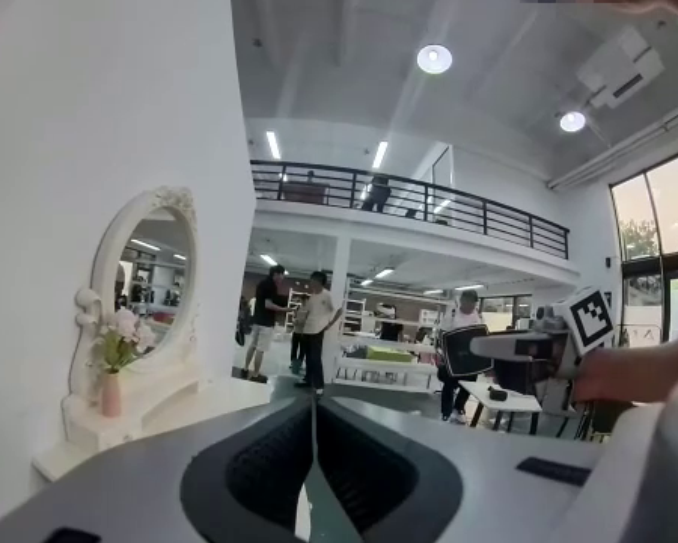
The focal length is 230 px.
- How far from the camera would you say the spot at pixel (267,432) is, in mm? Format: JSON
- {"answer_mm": 61}
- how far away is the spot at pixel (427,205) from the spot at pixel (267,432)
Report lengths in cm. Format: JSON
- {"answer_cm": 429.5}
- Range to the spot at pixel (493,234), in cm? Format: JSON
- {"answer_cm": 397.8}
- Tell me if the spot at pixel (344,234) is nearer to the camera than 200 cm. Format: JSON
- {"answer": false}
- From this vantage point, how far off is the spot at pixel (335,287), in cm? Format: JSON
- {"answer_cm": 342.7}
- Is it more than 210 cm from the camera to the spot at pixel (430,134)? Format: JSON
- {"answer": true}
